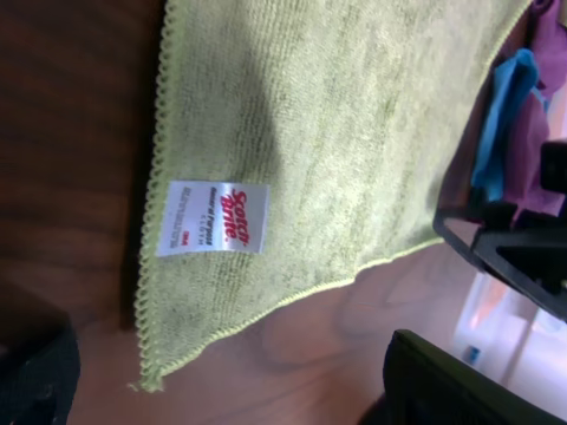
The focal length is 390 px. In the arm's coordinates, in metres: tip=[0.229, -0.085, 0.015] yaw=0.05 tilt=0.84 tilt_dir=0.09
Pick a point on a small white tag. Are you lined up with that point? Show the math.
Small white tag: at (215, 211)
Where the gripper would land if lowered straight down: (172, 313)
Offset right in the picture ≈ 0.021 m
Offset up in the picture ≈ 0.023 m
Picture right, in the arm's axes = (cos(yaw), sin(yaw)) = (cos(0.05), sin(0.05)) = (0.999, 0.050)
Picture up, in the arm's axes = (-sin(yaw), cos(yaw)) = (-0.050, 0.999)
Move = offset right × picture right + offset up × picture up = 0.021 × (0.999, 0.050) + 0.023 × (-0.050, 0.999) = (0.020, 0.024) m
New position = tip + move = (0.229, -0.085) + (0.020, 0.024) = (0.249, -0.061) m
Distance to move = √(0.020² + 0.024²) = 0.031 m
Lined up (within 0.02 m)? 0.031 ≥ 0.02, so no
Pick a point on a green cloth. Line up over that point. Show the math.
Green cloth: at (317, 90)
Where the gripper would land if lowered straight down: (172, 313)
Offset right in the picture ≈ 0.076 m
Offset up in the picture ≈ 0.053 m
Picture right, in the arm's axes = (cos(yaw), sin(yaw)) = (cos(0.05), sin(0.05)) = (0.999, 0.050)
Picture up, in the arm's axes = (-sin(yaw), cos(yaw)) = (-0.050, 0.999)
Move = offset right × picture right + offset up × picture up = 0.076 × (0.999, 0.050) + 0.053 × (-0.050, 0.999) = (0.073, 0.057) m
New position = tip + move = (0.229, -0.085) + (0.073, 0.057) = (0.302, -0.028) m
Distance to move = √(0.073² + 0.057²) = 0.093 m
Already lined up (within 0.02 m)? 0.093 ≥ 0.02, so no
